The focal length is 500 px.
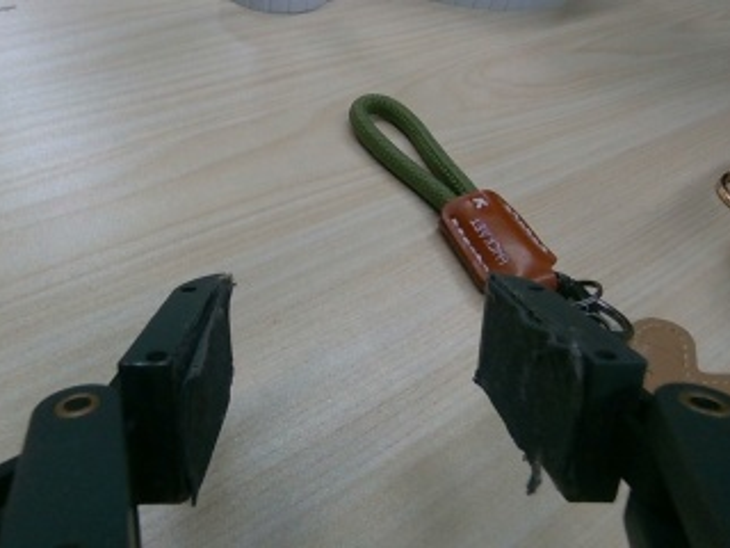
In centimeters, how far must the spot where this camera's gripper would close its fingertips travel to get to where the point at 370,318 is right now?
3.0

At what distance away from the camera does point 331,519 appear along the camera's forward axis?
4.26 inches

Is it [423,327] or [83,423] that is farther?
[423,327]

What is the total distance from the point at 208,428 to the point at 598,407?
0.193 ft

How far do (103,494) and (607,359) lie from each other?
0.07 metres

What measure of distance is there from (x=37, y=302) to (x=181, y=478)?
0.09 metres

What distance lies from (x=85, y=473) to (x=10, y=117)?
167 millimetres

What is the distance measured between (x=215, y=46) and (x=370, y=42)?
0.08 metres

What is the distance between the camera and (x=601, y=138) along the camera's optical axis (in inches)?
8.86

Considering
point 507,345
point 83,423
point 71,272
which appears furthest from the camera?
point 71,272

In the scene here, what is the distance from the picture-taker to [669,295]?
0.17 meters

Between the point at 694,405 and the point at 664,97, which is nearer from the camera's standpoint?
the point at 694,405

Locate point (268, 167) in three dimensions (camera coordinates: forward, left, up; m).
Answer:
(0.174, 0.035, 0.038)

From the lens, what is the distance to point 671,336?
0.511ft

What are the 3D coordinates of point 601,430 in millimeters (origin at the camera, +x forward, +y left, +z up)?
(72, -32, -22)

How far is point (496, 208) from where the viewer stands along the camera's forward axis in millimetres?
164

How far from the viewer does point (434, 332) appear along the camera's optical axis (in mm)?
144

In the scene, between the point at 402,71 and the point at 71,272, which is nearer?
the point at 71,272

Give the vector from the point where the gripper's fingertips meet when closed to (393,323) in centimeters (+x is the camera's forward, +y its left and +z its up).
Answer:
(3.0, -0.9, -0.7)

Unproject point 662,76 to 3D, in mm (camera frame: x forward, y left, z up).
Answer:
(274, -155, 104)

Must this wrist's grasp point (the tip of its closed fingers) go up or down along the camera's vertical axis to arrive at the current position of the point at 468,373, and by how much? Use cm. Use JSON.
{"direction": "down", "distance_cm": 2.0}

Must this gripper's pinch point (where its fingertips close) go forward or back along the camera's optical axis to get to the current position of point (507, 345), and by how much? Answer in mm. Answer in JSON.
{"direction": "back", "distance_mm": 22}

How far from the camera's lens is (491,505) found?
0.385ft

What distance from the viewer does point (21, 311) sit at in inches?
4.79

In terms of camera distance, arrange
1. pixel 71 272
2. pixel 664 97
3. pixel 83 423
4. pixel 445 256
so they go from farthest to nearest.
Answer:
1. pixel 664 97
2. pixel 445 256
3. pixel 71 272
4. pixel 83 423

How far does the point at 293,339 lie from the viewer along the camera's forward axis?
0.438 feet

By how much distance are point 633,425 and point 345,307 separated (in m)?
0.09
